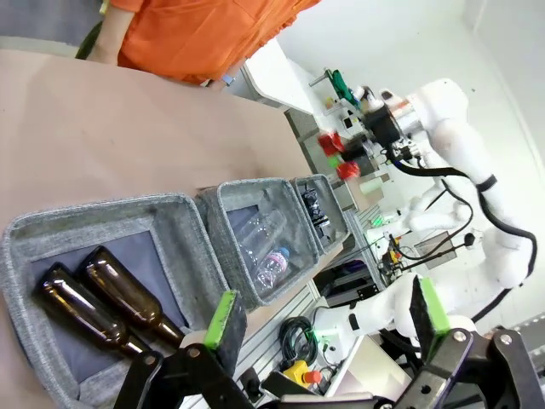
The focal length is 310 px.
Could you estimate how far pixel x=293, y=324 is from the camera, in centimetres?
~89.7 cm
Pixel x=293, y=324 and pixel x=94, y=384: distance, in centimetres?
~68.5 cm
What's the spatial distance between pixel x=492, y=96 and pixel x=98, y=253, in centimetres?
~359.8 cm
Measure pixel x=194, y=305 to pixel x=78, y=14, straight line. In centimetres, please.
~232.3 cm
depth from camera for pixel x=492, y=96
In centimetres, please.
~253.9 cm
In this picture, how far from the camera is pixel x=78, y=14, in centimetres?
~159.2 cm
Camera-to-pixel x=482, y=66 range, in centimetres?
~254.8 cm
